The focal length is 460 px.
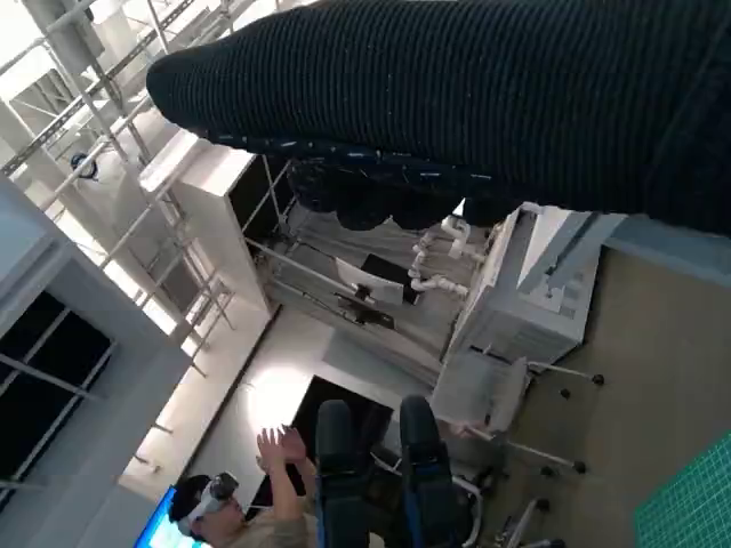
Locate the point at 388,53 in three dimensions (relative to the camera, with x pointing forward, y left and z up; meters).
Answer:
(0.070, -0.004, 0.033)

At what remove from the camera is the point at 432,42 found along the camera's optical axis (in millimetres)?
68

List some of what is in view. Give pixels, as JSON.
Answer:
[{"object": "person", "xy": [226, 525]}]

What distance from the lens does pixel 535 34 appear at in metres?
0.063

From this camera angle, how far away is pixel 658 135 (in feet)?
0.192

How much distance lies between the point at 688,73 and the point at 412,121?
3.5 cm

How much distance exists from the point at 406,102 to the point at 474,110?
1.0cm

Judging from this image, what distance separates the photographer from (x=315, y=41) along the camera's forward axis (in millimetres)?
75

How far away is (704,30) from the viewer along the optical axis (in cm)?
5.3

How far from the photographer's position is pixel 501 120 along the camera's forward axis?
0.066 m

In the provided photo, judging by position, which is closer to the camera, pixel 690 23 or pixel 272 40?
pixel 690 23

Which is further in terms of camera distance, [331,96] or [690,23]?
[331,96]

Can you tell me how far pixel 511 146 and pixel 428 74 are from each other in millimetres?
16

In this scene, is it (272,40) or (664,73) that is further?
(272,40)

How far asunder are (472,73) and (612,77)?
0.018 m

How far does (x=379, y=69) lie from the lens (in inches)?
2.78

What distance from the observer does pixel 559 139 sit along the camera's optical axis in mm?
64

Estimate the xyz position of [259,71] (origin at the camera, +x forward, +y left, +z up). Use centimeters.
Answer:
(7.9, 1.8, 3.5)
